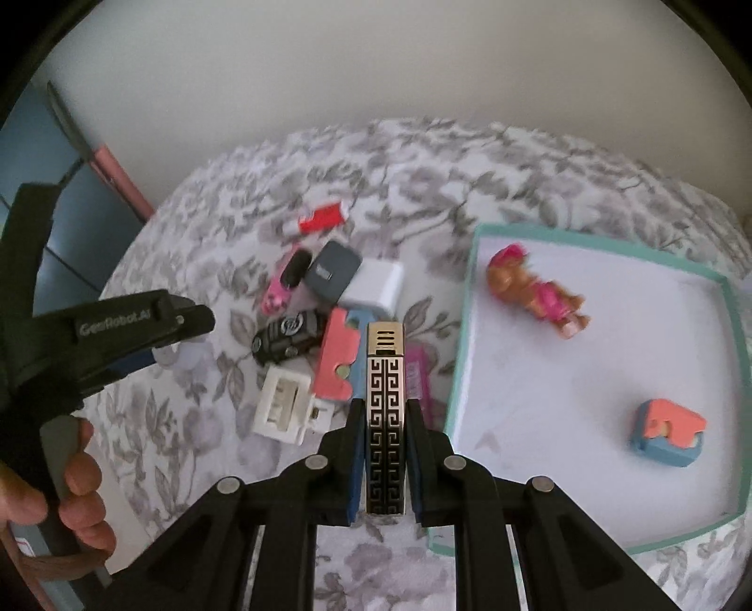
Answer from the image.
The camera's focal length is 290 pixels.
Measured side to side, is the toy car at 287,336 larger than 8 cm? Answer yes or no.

no

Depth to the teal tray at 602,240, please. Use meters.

Its depth is about 0.177 m.

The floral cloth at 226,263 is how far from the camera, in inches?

About 12.5 in from the camera.

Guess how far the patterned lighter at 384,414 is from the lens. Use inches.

Estimated at 4.3 in.

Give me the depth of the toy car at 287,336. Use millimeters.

Around 213 mm.

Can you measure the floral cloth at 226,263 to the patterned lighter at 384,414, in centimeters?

approx 30.8 cm

